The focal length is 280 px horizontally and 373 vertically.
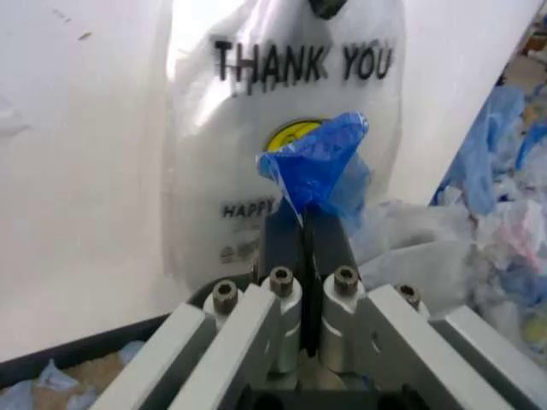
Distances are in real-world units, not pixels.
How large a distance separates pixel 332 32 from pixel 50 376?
60.4 centimetres

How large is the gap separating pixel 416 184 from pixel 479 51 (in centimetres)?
24.0

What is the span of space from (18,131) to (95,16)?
0.419 feet

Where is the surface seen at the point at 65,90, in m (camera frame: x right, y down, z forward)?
(-0.218, -0.092, 0.288)

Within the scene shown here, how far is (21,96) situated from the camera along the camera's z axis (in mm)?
277

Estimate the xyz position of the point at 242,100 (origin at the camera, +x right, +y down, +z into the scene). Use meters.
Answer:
(-0.033, -0.090, 0.309)

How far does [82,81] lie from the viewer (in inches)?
11.43

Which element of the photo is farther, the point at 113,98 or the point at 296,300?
the point at 113,98

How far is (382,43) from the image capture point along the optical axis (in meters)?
0.356

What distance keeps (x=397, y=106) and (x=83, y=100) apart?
16.15 inches

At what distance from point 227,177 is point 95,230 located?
0.681 feet

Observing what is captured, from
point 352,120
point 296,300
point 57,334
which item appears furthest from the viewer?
point 57,334

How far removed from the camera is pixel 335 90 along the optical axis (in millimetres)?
358

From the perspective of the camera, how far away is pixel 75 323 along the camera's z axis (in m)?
0.461

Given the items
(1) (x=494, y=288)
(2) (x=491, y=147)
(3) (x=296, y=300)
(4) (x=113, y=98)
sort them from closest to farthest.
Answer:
(3) (x=296, y=300) → (4) (x=113, y=98) → (1) (x=494, y=288) → (2) (x=491, y=147)

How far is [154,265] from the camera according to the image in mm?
463

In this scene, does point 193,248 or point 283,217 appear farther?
point 193,248

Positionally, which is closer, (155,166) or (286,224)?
(286,224)

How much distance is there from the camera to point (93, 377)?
0.495 metres

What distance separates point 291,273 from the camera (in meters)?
0.092

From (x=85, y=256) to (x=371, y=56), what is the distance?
1.479 ft

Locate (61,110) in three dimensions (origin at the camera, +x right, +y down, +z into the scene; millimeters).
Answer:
(-227, -79, 296)

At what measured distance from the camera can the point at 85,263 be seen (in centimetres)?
40.9
